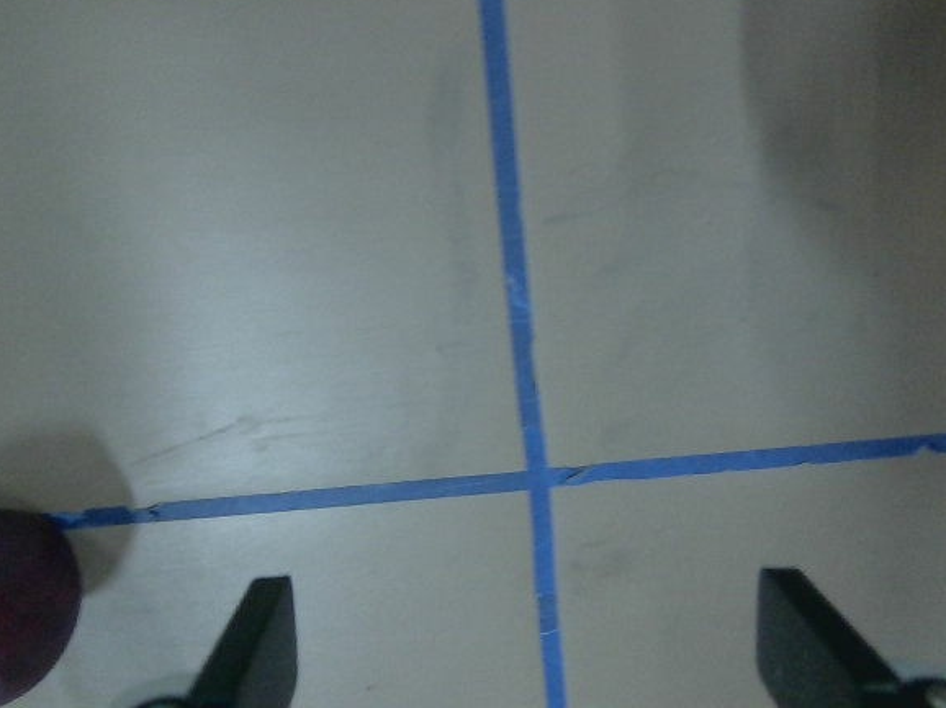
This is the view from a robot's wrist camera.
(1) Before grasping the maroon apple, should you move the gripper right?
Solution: No.
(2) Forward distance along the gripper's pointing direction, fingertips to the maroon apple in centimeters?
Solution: 14.5 centimetres.
